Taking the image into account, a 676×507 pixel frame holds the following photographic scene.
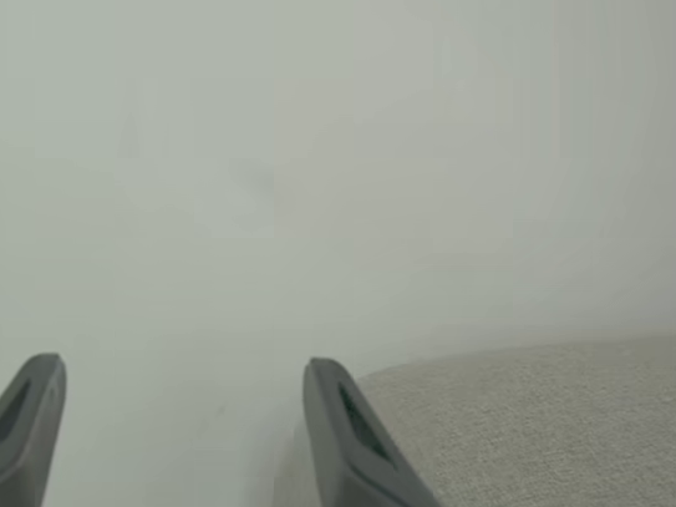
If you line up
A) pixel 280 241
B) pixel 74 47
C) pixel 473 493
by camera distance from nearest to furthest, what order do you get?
pixel 473 493 → pixel 74 47 → pixel 280 241

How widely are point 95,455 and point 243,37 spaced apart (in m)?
0.403

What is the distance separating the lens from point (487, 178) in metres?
0.532

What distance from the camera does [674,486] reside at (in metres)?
0.284

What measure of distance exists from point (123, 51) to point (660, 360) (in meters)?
0.403

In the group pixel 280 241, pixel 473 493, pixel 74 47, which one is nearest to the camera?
pixel 473 493

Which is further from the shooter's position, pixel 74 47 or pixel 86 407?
pixel 86 407

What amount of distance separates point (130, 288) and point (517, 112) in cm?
33.6

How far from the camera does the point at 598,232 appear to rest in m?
0.568

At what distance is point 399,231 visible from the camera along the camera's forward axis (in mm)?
533

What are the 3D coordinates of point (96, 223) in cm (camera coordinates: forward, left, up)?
(47.6, 19.8, 2.7)

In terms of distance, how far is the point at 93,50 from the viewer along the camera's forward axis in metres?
0.436

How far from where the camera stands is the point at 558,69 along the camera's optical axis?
513 millimetres

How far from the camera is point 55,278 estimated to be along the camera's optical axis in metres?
0.483

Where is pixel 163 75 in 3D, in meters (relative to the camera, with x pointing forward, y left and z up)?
(0.453, 0.131, 0.133)

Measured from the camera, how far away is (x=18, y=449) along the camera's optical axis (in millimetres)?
72

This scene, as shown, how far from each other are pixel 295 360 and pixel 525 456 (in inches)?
10.87

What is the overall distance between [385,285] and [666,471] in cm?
28.4

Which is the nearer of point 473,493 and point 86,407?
point 473,493

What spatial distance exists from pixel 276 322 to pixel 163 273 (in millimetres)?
110

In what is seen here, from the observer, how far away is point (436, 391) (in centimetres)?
37.7

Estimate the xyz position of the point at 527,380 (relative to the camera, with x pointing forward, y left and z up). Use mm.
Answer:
(380, -107, -75)
